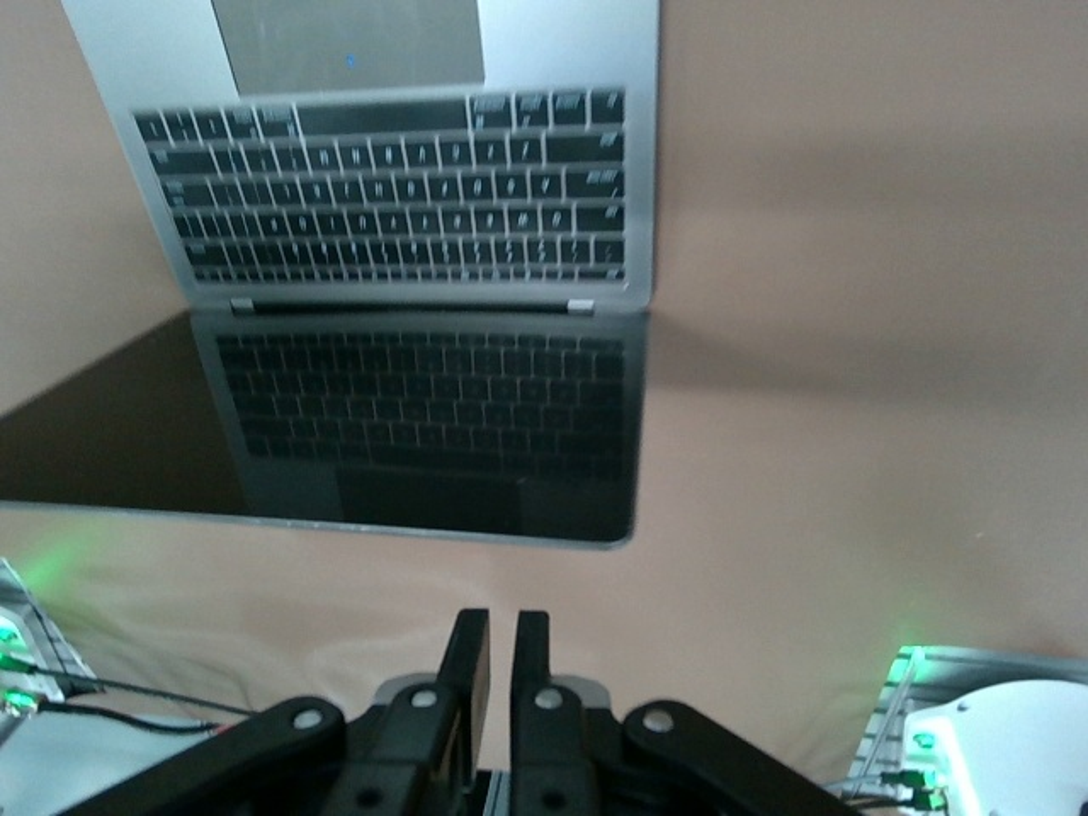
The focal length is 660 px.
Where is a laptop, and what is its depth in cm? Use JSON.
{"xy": [398, 194], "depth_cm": 36.4}
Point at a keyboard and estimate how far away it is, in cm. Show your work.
Pixel: (481, 187)
Opposite edges: (163, 193), (622, 185)
Size in pixels = sqrt((622 - 163)^2 + (193 - 185)^2) = 459 px
Real size ≈ 26.8 cm
Distance = focal length * real size / size in pixels = 660 * 26.8 / 459 = 38.5 cm
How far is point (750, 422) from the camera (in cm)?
42.2
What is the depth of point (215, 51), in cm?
33.6
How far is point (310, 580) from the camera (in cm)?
57.8
